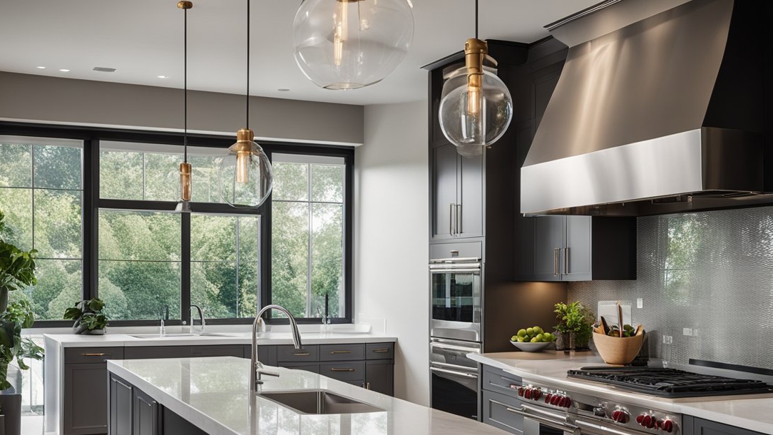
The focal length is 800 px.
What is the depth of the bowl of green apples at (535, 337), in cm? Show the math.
Opposite edges: (511, 343), (555, 335)
True size ≈ 28.3 cm
Apparent size = √((555 − 511)² + (343 − 335)²) = 45 px
Depth = focal length × true size ÷ apparent size = 800 × 28.3 ÷ 45 = 503.1 cm
